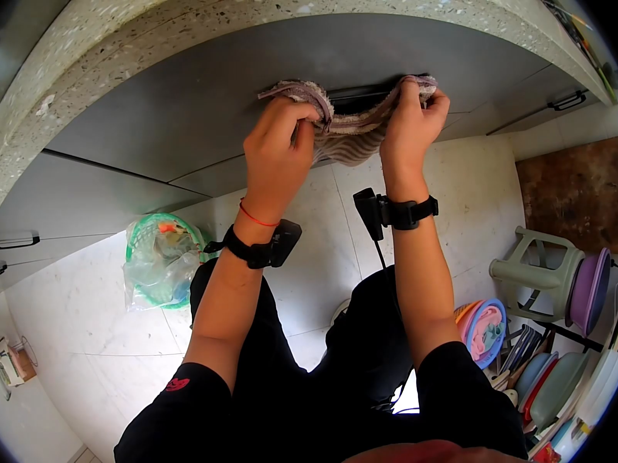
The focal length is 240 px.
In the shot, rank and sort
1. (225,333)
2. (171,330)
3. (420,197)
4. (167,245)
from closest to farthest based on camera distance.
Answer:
(420,197)
(225,333)
(167,245)
(171,330)

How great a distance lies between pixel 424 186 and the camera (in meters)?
0.266

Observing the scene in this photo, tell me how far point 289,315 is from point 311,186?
471 millimetres

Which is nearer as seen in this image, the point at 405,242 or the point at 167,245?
the point at 405,242

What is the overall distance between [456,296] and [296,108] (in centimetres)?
100.4

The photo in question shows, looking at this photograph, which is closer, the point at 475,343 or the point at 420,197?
the point at 420,197

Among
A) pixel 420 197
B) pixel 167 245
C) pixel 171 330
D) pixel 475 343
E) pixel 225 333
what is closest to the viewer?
pixel 420 197

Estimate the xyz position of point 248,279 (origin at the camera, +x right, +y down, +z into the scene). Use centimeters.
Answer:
(-8.0, 6.3, 30.2)

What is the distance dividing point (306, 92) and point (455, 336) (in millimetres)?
355

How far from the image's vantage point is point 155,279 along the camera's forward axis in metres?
0.488

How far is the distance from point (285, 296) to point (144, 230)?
0.523 m

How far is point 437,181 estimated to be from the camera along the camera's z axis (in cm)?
83.5

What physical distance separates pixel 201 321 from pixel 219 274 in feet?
0.275

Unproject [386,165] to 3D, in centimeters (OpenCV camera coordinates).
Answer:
(9.7, -8.1, 27.5)

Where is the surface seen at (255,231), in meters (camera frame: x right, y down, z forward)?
(-0.063, 0.000, 0.276)

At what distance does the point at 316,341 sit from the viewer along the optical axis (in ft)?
2.738

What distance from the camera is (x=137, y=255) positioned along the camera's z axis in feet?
1.836

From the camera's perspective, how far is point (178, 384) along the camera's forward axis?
20.9 cm

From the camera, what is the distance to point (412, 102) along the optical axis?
22.0 cm

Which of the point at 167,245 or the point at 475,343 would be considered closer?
the point at 167,245

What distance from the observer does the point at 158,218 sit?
0.542 meters

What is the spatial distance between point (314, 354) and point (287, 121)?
33.83 inches

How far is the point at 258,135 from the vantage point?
0.209 m
